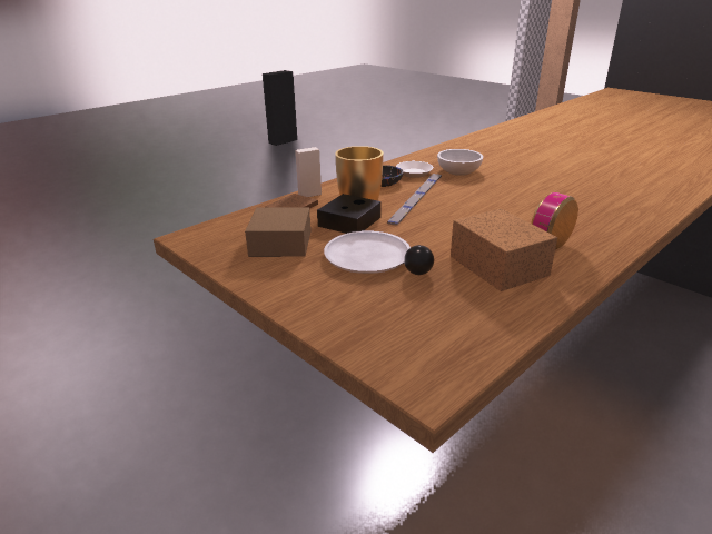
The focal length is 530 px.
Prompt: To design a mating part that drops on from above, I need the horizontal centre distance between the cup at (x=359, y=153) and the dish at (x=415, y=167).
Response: around 190mm

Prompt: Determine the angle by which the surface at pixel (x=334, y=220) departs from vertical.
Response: around 1°

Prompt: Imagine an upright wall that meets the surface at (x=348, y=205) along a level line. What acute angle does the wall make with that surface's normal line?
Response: around 0°

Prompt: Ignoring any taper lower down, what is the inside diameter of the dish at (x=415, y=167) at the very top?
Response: around 76mm

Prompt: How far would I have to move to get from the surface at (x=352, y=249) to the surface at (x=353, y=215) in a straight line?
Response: around 74mm

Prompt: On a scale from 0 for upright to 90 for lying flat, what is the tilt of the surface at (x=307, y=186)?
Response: around 0°

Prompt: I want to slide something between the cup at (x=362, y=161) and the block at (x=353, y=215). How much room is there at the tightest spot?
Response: around 11mm

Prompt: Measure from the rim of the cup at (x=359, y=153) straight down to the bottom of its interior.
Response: around 84mm

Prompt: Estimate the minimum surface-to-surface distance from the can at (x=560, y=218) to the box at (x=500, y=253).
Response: around 24mm

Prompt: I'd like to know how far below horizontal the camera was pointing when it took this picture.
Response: around 29°

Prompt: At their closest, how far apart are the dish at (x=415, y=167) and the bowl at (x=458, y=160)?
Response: around 14mm

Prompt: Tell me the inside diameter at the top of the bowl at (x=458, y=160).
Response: around 86mm

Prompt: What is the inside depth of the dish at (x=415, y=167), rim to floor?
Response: around 13mm

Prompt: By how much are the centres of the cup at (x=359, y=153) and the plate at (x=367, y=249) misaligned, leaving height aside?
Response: around 225mm

